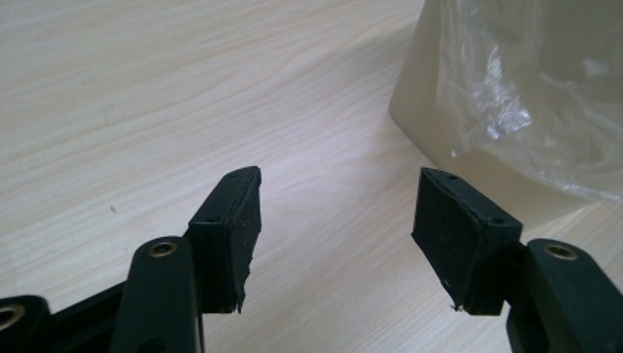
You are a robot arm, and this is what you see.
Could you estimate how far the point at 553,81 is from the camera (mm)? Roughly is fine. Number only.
129
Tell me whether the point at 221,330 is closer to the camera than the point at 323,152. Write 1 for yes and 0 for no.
1
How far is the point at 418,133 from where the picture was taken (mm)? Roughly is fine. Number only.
233
